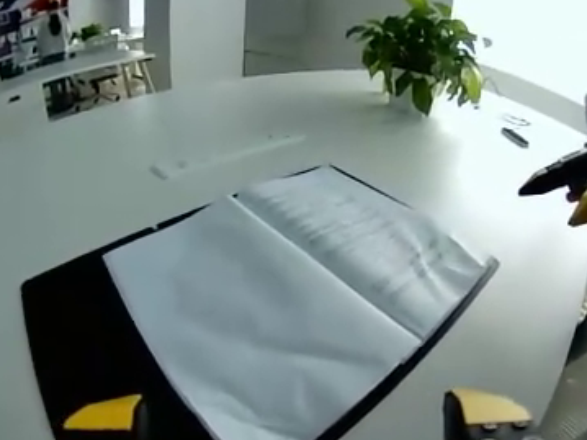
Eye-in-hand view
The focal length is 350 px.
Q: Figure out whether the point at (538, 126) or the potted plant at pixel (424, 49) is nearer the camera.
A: the potted plant at pixel (424, 49)
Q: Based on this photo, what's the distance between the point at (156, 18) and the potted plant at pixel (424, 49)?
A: ~2582mm
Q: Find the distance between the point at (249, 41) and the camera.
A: ~3526mm
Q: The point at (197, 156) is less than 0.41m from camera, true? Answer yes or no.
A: no
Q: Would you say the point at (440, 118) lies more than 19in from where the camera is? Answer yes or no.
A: yes
